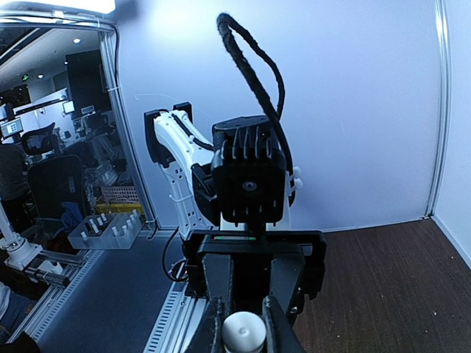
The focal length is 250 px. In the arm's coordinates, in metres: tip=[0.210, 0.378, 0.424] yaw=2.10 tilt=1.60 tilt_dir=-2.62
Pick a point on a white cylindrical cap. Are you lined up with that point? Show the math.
White cylindrical cap: pixel (244, 330)
Spot straight below the gripper: below the picture
Offset right in the picture ≈ 0.001 m
Offset up in the picture ≈ -0.018 m, after correcting for the viewing angle (in raw pixels, the point is above the landing spot)
Picture right, in the arm's axes = (cos(yaw), sin(yaw)) = (cos(2.10), sin(2.10)) = (-0.505, 0.863)
Picture up, in the arm's axes = (-sin(yaw), cos(yaw)) = (-0.863, -0.505)
Move = offset right × picture right + offset up × picture up = 0.001 × (-0.505, 0.863) + (-0.018) × (-0.863, -0.505) = (0.015, 0.010) m
Goal = tip + move = (0.210, 0.378) + (0.015, 0.010) = (0.225, 0.388) m
Distance to move = √(0.015² + 0.010²) = 0.018 m
Lined up (within 0.02 m)? 0.018 < 0.02, so yes
